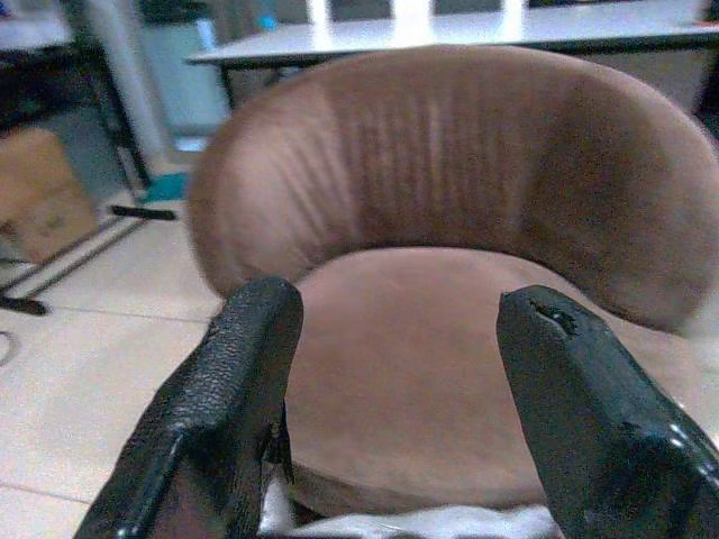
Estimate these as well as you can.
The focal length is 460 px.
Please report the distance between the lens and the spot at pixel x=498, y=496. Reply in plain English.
That's 20.4 inches.
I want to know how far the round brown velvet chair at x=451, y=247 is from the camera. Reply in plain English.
Somewhere near 36.7 inches.
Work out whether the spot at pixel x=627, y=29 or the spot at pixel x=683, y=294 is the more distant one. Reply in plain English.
The spot at pixel x=627, y=29 is the more distant one.
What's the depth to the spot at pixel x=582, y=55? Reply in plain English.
Its depth is about 36.9 inches.
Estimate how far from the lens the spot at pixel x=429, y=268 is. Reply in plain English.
Approximately 33.7 inches.
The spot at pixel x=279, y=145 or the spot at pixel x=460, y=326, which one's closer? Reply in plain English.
the spot at pixel x=460, y=326
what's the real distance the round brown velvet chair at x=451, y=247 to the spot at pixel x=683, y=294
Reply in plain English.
Approximately 15.9 inches.
